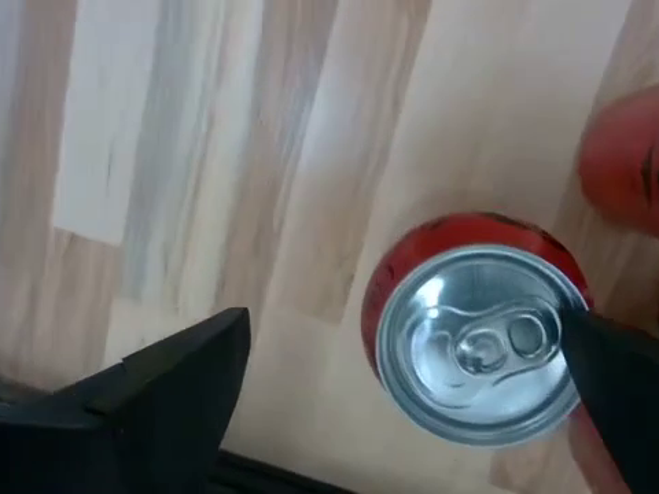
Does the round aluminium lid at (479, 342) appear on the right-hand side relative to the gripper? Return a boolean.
True

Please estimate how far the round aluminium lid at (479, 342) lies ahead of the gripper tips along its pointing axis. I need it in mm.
10 mm

